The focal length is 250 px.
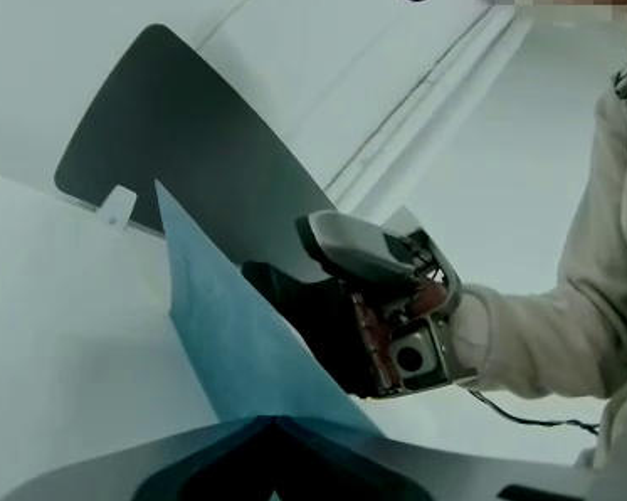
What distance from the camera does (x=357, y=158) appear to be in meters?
0.671

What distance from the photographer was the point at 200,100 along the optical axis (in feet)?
1.010

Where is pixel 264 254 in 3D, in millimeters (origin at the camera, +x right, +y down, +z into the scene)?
(-95, 7, 496)

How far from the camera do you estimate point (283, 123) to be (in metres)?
0.475

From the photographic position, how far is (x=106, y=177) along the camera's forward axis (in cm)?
26.9

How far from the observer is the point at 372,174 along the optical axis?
2.392ft

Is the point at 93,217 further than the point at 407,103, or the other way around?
the point at 407,103

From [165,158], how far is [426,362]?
1.238 ft

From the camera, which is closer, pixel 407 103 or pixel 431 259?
pixel 431 259

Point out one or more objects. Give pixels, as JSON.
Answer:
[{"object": "blue cover", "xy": [236, 343]}]

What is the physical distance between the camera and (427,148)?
68.8cm

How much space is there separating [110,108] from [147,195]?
0.127 meters

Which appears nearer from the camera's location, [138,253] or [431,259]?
[431,259]

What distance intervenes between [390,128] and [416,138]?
0.086 metres

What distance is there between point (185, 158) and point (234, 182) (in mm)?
85

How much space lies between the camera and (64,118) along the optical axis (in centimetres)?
22.7

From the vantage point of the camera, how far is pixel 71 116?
0.232 meters

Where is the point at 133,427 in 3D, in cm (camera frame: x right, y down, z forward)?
(-13.6, 13.3, 13.3)
